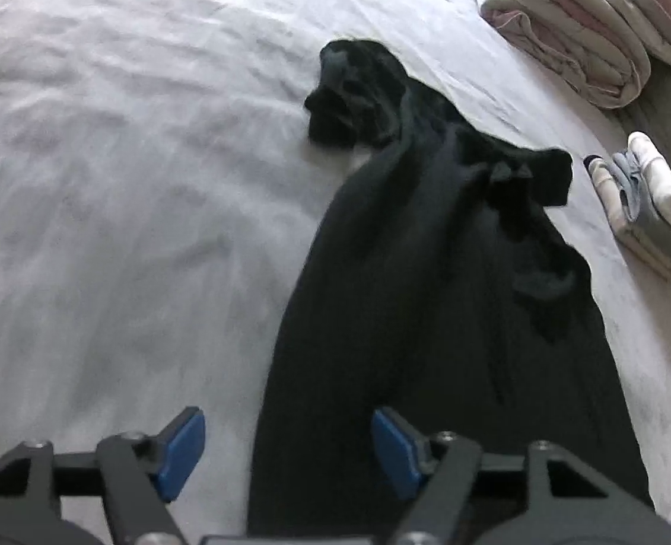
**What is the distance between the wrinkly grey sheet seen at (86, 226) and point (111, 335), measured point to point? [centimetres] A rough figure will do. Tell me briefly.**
The wrinkly grey sheet seen at (86, 226) and point (111, 335) are 6 centimetres apart.

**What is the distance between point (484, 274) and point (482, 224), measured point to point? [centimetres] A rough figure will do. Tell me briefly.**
Point (484, 274) and point (482, 224) are 5 centimetres apart.

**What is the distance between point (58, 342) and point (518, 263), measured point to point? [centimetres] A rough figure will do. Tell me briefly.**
Point (58, 342) and point (518, 263) are 34 centimetres apart.

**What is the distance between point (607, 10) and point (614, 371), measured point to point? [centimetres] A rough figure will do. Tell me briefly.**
Point (607, 10) and point (614, 371) are 100 centimetres apart.

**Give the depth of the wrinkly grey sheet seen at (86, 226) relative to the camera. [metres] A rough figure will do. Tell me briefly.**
In camera coordinates, the wrinkly grey sheet seen at (86, 226) has a depth of 0.20 metres.

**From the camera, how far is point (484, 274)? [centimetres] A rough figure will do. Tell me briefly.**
Point (484, 274) sits 33 centimetres from the camera.

